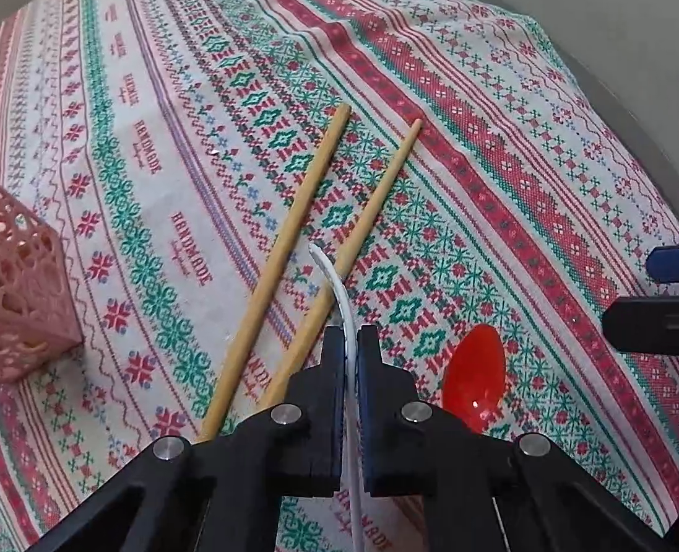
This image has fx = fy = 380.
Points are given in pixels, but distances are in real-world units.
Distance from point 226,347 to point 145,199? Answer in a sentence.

The distance of point 145,199 from point 226,347 is about 3.6 inches.

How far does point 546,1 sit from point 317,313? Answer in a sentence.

The direct distance between point 317,313 and point 546,1 works out to 30.2 inches.

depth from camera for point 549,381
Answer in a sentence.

Point 549,381 lies at roughly 6.1 inches from the camera.

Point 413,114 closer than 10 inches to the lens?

Yep.

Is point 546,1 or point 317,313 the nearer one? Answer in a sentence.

In the depth comparison of point 546,1 and point 317,313, the closer one is point 317,313.

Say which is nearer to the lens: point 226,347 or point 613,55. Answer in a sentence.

Looking at point 226,347 and point 613,55, what sits nearer the lens is point 226,347.

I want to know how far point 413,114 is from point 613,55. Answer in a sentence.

A straight line from point 413,114 to point 613,55 would be 23.6 inches long.

